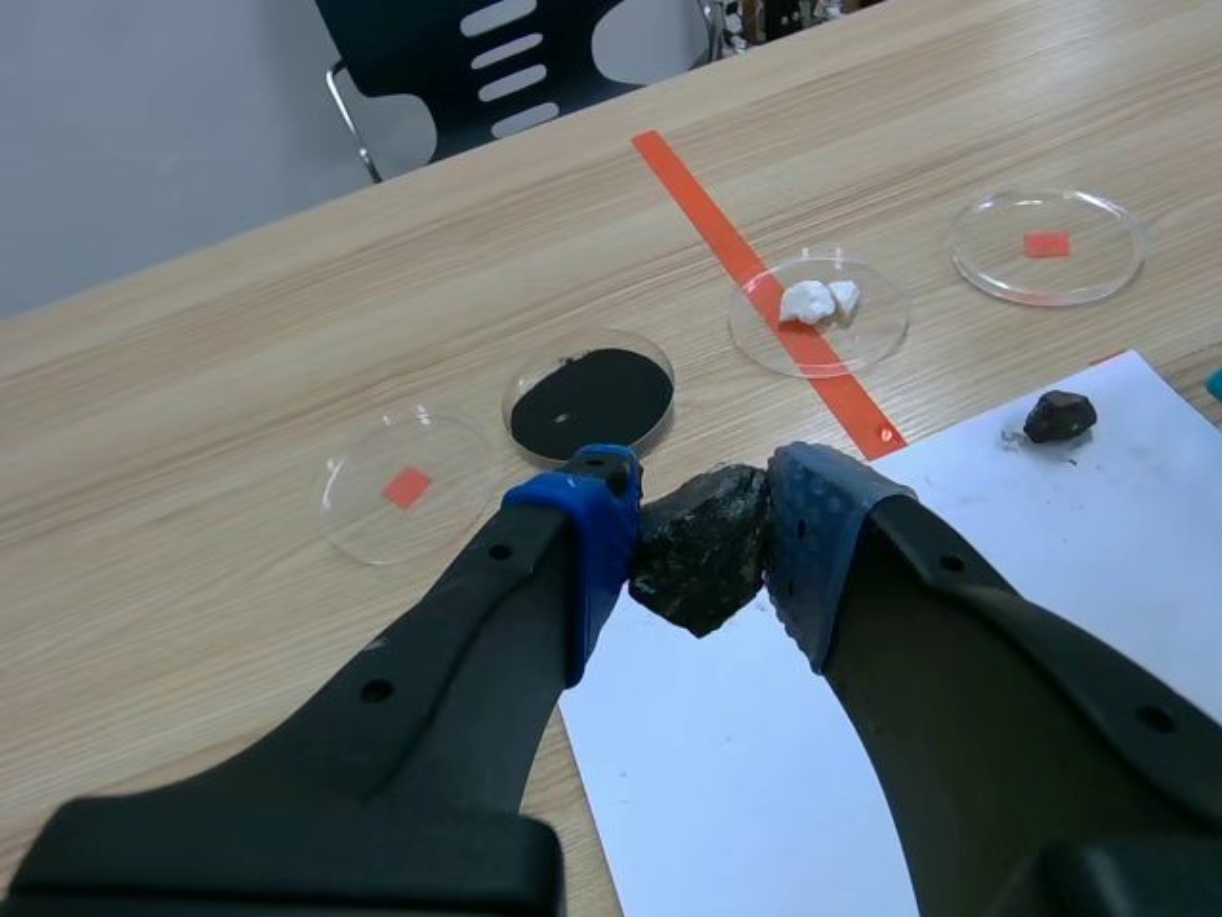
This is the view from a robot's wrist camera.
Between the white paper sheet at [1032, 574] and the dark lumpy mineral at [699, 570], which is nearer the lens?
The nearer to the camera, of the dark lumpy mineral at [699, 570] and the white paper sheet at [1032, 574], is the dark lumpy mineral.
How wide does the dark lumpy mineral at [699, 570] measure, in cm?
Edge to edge, the dark lumpy mineral at [699, 570] spans 2.4cm.
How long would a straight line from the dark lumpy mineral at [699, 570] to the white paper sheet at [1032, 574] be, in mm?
The 3D distance between the dark lumpy mineral at [699, 570] and the white paper sheet at [1032, 574] comes to 213mm.
